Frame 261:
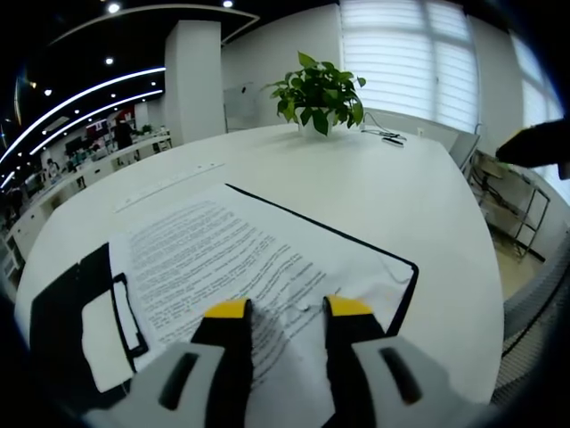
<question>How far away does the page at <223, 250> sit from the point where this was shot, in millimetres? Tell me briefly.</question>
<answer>It's about 163 mm away.</answer>
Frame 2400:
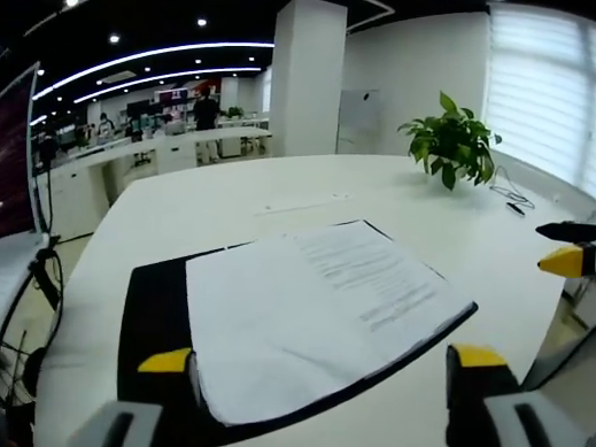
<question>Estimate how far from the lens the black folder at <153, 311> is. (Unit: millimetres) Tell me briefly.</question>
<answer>Around 277 mm.</answer>
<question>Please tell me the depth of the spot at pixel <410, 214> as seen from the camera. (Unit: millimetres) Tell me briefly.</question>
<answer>Looks like 580 mm.</answer>
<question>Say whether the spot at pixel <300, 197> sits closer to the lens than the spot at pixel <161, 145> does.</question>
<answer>Yep.</answer>
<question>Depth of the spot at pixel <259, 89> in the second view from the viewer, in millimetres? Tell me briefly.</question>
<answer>It's roughly 6375 mm from the lens.</answer>
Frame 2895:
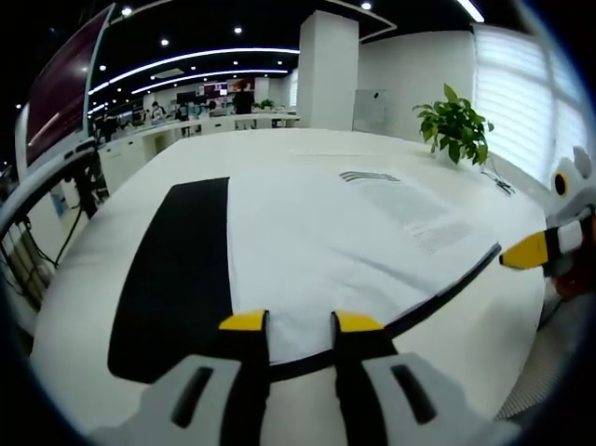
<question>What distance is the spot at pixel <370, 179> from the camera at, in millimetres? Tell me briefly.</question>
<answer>Estimated at 320 mm.</answer>
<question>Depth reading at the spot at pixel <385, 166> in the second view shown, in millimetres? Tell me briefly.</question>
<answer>Maybe 1100 mm.</answer>
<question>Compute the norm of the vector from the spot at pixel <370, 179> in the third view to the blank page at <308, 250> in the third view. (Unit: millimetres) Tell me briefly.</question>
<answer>Looks like 211 mm.</answer>
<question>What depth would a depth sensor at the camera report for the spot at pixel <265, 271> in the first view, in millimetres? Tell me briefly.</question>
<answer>It's roughly 142 mm from the lens.</answer>
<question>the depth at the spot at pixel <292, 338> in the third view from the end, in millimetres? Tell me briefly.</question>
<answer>Depth: 95 mm.</answer>
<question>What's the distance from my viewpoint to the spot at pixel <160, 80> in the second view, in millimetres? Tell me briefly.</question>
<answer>5094 mm from the camera.</answer>
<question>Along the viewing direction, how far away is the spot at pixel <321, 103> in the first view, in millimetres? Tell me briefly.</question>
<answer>The depth is 600 mm.</answer>
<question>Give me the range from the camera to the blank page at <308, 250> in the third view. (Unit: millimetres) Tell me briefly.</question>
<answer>Estimated at 174 mm.</answer>
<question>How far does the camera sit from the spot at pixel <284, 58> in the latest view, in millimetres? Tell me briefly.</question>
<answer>About 4587 mm.</answer>
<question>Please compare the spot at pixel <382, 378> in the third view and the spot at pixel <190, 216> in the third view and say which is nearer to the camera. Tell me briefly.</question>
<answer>The spot at pixel <382, 378> in the third view is closer to the camera.</answer>
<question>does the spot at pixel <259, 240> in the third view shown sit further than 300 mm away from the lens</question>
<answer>Nope.</answer>
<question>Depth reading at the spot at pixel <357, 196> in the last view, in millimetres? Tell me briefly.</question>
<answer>Maybe 266 mm.</answer>
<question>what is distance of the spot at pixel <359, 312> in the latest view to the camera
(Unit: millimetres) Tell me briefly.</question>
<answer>Close to 121 mm.</answer>
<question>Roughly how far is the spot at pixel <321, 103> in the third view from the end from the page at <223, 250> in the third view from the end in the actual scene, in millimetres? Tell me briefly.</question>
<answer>647 mm</answer>
